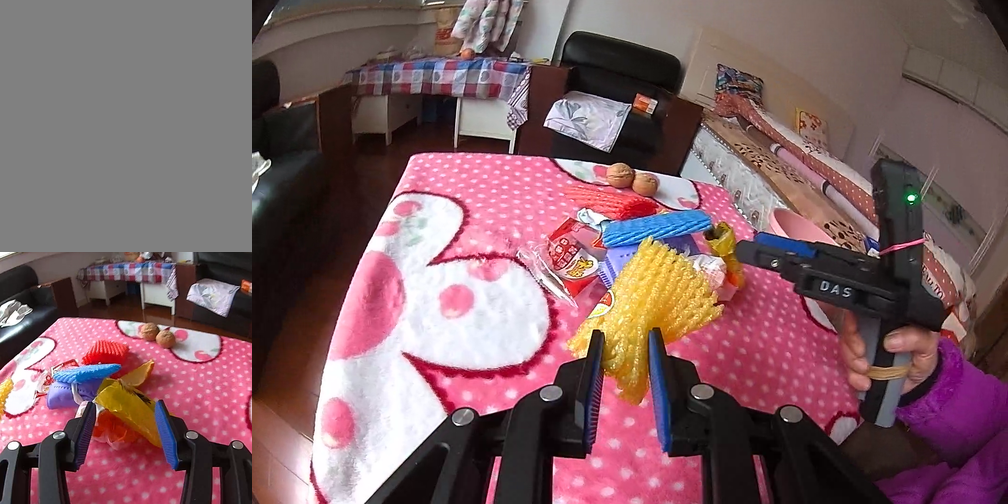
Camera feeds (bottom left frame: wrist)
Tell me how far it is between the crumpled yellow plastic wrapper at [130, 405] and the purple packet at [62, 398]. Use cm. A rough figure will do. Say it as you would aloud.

nine centimetres

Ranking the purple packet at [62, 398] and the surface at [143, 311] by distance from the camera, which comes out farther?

the surface at [143, 311]

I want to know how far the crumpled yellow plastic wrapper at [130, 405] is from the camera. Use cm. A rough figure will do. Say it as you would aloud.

fourteen centimetres

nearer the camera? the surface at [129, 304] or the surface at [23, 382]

the surface at [23, 382]

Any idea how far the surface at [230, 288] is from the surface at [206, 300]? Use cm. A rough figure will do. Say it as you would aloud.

twenty-nine centimetres

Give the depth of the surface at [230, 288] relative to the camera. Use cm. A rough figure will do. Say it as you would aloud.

ninety-nine centimetres

